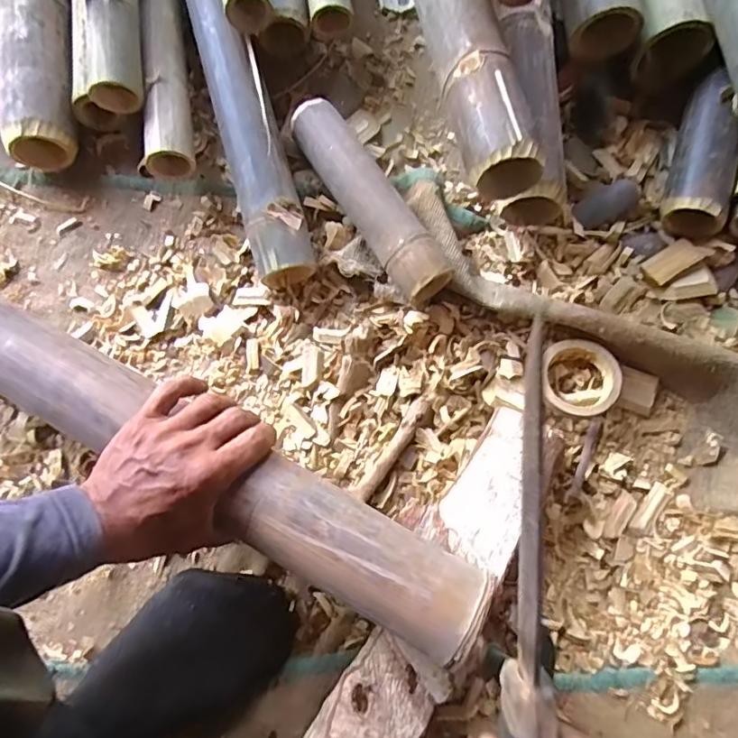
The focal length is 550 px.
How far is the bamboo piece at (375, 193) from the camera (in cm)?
53.9
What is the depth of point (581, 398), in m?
0.506
